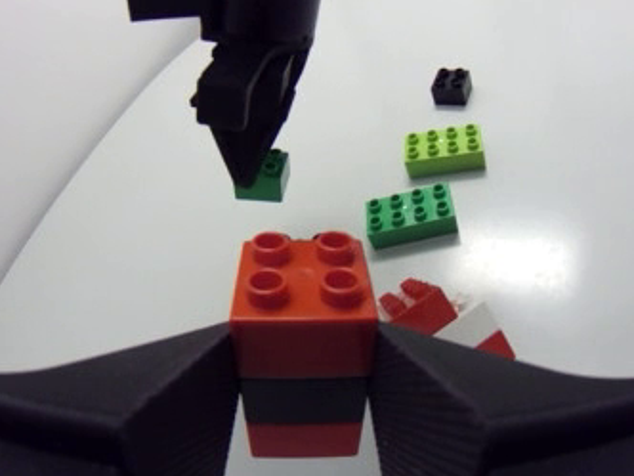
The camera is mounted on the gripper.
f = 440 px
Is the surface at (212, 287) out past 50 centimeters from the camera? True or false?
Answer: false
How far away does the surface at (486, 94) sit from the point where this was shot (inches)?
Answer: around 14.4 inches
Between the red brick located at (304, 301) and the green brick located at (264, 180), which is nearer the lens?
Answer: the red brick
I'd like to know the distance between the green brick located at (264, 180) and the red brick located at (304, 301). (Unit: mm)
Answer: around 178 millimeters
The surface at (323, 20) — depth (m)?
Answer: around 0.590 meters
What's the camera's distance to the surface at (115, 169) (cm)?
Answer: around 56.2 centimeters
